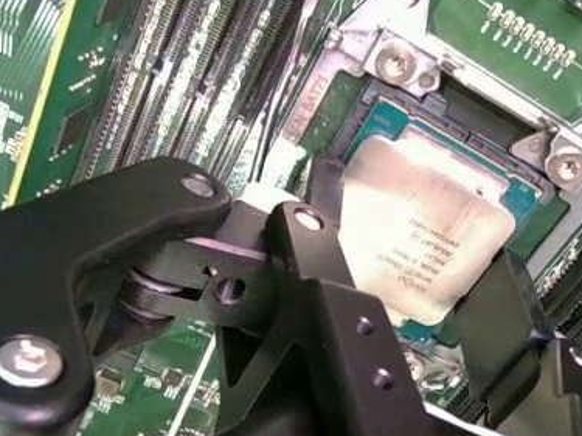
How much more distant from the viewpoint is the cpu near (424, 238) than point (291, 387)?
~55 mm.
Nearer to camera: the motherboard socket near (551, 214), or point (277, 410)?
Point (277, 410).
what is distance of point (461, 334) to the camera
~147 mm.
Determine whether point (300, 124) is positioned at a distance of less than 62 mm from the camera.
No.
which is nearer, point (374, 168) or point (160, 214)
Point (160, 214).
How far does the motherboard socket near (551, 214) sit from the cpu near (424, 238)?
~33 mm.
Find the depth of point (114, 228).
~93 mm.
